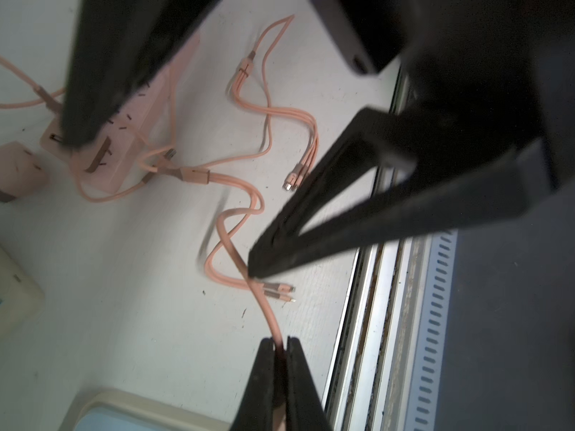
**Question:** Give the depth of the pink power strip near 117,167 relative to the camera. Give it in metres.
**Answer:** about 0.251 m

**Question:** the depth at the surface at 317,115, in metres?
**Answer:** about 0.346 m

**Question:** Find the distance between the surface at 96,178 and the camera. Give it in metres.
**Answer:** about 0.244 m

**Question:** Please identify which of the surface at 442,323 and the surface at 189,286 is nearest the camera.
**Answer:** the surface at 189,286

**Question:** Which one is deeper in the image, the surface at 245,25 or the surface at 273,383?
**Answer:** the surface at 245,25

**Question:** Checking: how far is the surface at 245,25 from the pink power strip near 117,167, in metres?
**Answer:** about 0.259 m

**Question:** How far back from the lens is the surface at 536,197, in metres?
**Answer:** about 0.056 m

